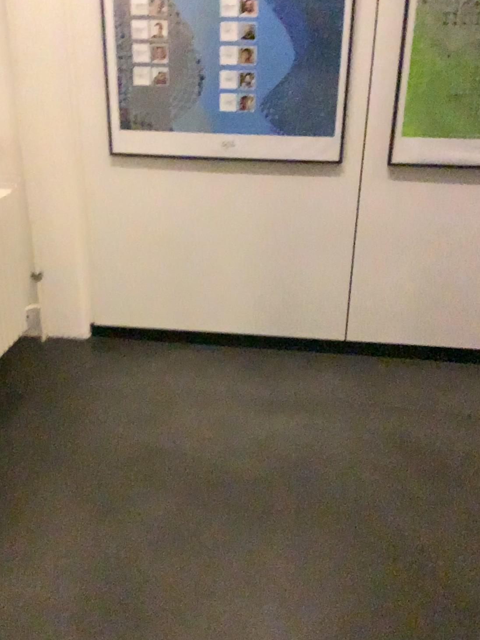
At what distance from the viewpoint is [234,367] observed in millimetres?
2906

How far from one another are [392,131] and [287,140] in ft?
1.32

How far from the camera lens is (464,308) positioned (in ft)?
9.57

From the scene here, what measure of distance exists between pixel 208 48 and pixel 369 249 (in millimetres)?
1009

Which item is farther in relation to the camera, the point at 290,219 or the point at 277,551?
the point at 290,219

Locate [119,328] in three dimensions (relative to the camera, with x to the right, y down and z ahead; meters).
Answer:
(-0.54, 0.04, 3.13)

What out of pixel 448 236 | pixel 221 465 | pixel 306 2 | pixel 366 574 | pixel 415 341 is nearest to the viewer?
pixel 366 574

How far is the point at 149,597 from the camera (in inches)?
70.6

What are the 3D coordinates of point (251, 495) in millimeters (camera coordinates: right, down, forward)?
(34, 540, 2167)

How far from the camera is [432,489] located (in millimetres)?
2212

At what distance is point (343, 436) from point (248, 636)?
0.92 m

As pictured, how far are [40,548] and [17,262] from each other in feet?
4.20

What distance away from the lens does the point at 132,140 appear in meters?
2.76

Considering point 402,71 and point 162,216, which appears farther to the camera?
point 162,216

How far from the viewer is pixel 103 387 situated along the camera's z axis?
2740mm

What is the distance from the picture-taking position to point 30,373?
2815 millimetres

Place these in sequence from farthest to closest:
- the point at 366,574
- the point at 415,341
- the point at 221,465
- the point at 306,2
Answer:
1. the point at 415,341
2. the point at 306,2
3. the point at 221,465
4. the point at 366,574

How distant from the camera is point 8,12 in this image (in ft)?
8.50

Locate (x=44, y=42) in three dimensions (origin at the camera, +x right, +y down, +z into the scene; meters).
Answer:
(-0.75, -1.06, 2.63)

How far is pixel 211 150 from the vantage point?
2741mm

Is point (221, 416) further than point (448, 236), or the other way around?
point (448, 236)

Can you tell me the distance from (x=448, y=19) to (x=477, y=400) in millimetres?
1409

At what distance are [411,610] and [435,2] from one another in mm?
1964
